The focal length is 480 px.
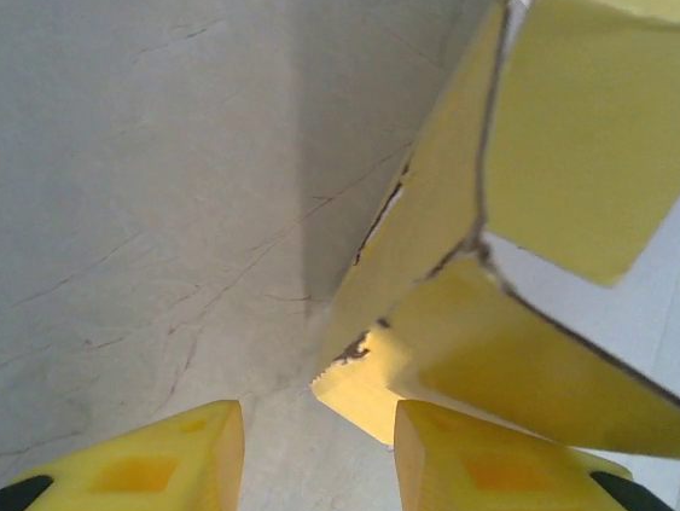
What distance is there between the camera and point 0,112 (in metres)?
0.140

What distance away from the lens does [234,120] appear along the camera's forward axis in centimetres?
17.4

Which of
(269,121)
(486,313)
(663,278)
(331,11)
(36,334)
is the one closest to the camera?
(486,313)

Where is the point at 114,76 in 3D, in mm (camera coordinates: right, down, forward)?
(-78, -62, 157)

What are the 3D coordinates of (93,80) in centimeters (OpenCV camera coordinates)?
(-8.3, -5.9, 15.4)

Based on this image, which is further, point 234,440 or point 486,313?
point 234,440

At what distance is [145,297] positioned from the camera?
5.87 inches

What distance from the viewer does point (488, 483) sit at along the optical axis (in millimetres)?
70

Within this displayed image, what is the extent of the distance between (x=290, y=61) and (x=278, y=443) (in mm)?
145

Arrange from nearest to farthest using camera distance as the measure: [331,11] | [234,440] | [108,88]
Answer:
[234,440], [108,88], [331,11]

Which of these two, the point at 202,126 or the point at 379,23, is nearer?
the point at 202,126

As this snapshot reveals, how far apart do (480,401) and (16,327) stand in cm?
12.9

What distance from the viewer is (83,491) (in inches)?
2.35

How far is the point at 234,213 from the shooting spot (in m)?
0.167

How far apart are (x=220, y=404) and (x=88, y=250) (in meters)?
0.086

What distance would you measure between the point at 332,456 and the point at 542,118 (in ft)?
0.464

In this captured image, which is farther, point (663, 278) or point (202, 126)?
point (663, 278)

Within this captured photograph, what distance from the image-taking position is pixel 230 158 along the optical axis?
0.558 ft

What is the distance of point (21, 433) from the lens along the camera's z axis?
0.421ft

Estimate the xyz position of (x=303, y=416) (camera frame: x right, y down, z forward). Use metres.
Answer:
(-0.013, 0.056, 0.164)

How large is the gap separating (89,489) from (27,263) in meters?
0.101

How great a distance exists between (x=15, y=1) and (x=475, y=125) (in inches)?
6.50

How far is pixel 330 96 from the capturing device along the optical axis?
0.636ft
